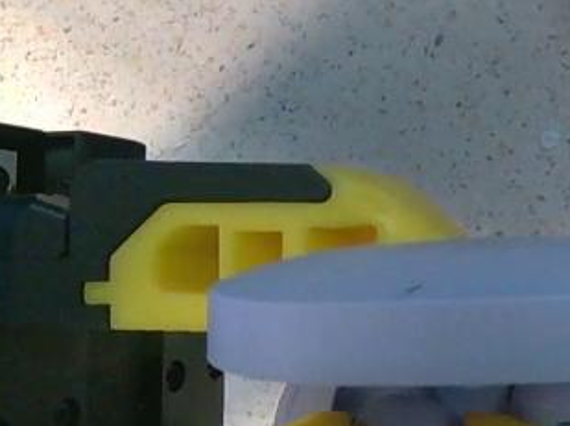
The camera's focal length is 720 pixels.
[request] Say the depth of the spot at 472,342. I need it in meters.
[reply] 0.063
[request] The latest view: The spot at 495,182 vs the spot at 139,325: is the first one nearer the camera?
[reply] no
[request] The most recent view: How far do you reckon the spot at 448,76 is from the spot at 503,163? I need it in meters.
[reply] 0.044
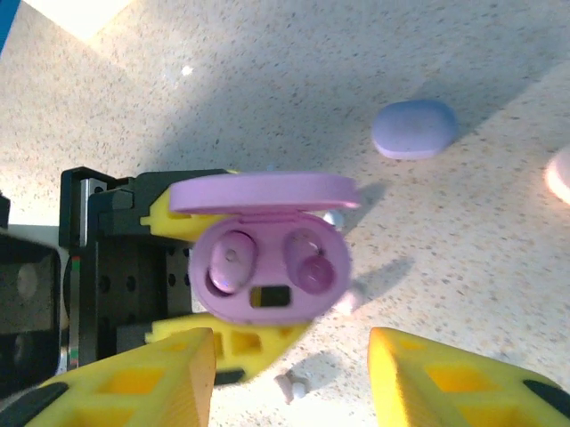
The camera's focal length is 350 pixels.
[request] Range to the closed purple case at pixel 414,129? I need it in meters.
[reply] 0.250
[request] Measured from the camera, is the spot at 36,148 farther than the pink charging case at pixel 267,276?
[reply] yes
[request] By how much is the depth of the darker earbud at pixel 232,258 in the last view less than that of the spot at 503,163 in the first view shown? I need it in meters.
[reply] 0.150
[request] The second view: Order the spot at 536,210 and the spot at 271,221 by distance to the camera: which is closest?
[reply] spot at 271,221
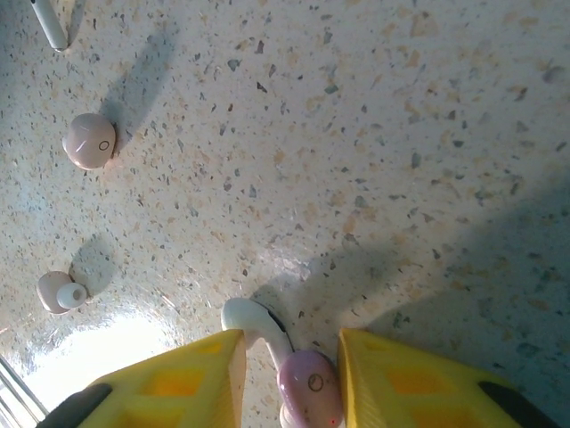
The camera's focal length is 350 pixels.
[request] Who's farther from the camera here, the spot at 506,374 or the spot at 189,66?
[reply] spot at 189,66
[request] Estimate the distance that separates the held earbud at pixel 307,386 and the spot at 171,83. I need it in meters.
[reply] 0.099
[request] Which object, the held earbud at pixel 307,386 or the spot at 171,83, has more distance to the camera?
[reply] spot at 171,83
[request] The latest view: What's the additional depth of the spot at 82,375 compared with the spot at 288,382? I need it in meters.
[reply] 0.098
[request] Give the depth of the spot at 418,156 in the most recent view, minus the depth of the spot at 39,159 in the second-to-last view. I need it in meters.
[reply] -0.347
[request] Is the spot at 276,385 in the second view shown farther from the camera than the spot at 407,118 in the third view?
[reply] yes
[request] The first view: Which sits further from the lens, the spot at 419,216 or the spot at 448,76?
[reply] spot at 448,76
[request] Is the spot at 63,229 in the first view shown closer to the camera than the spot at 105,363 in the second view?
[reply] no
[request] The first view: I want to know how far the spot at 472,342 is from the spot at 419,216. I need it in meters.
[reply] 0.045
